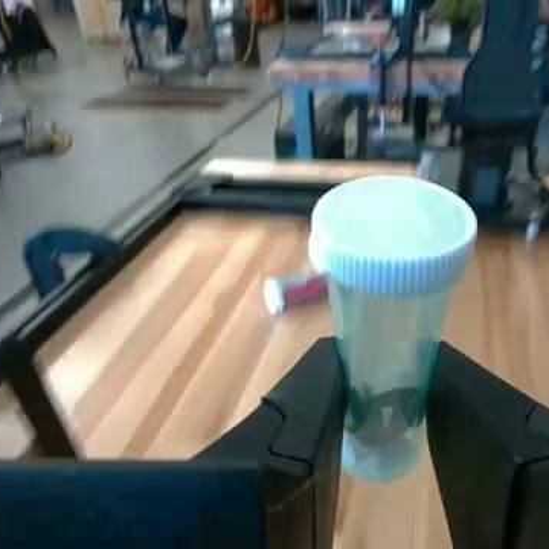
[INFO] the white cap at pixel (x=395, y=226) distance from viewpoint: 7.5 centimetres
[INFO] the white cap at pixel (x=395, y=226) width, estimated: 2.4 centimetres
